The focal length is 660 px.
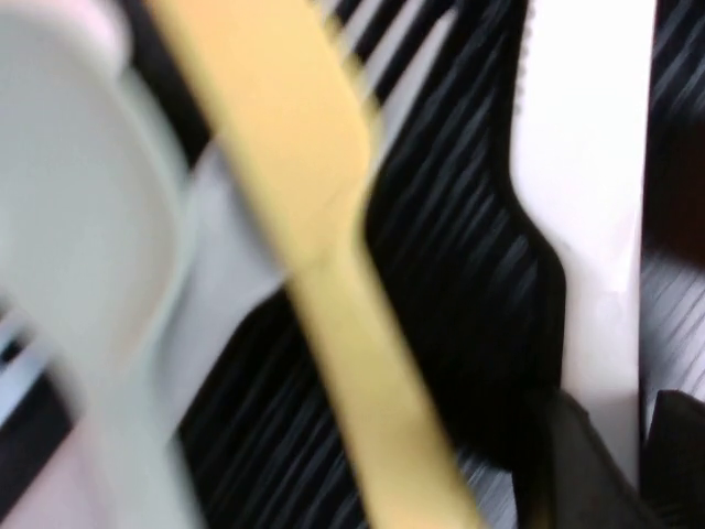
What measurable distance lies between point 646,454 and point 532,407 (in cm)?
2.3

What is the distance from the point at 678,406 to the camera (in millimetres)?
104

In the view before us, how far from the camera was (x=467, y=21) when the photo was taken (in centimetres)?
11.4

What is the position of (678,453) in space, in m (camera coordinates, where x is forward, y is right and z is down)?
(0.101, 0.050, 0.027)

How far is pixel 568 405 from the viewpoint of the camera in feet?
0.340

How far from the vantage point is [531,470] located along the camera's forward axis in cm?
10.2

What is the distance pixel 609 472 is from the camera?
84 mm

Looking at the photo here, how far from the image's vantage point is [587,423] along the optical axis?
97 millimetres

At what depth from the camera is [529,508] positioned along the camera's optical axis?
104mm

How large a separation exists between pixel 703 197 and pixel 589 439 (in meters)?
0.060

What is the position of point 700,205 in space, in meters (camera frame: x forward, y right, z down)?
(0.126, 0.066, -0.013)

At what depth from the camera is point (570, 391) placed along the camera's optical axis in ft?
0.387

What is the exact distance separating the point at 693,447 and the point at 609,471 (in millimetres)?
21

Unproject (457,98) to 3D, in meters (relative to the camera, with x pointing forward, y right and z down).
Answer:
(0.115, 0.019, -0.030)

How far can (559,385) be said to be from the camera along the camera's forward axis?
0.388 ft
